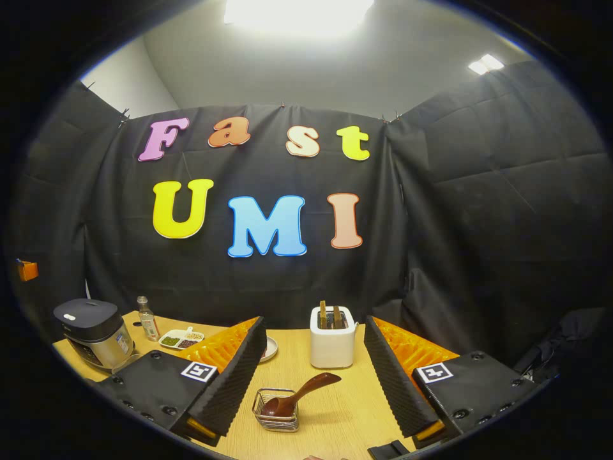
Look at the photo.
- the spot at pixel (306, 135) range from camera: 111.8 centimeters
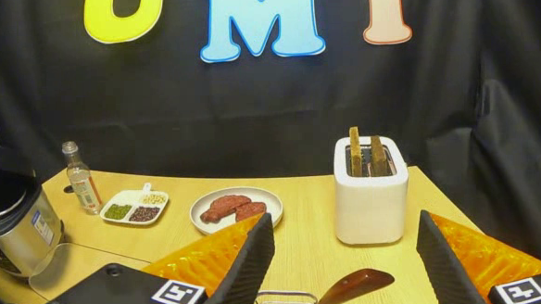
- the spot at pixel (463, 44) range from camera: 76.9 centimeters
